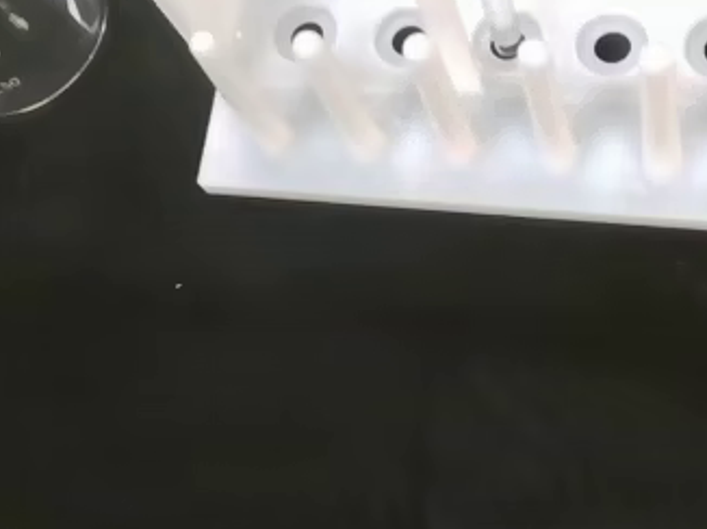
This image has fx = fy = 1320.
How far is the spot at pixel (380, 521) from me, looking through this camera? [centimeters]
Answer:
Roughly 33.7 cm from the viewpoint.
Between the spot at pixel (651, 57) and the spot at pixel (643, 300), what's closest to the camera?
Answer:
The spot at pixel (651, 57) is the nearer one.
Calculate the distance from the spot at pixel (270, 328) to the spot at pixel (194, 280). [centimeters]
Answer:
Close to 2.7 cm.
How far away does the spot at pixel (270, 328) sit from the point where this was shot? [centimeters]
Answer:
Looks like 35.9 cm.
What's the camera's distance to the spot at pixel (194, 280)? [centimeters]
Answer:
Close to 36.8 cm.
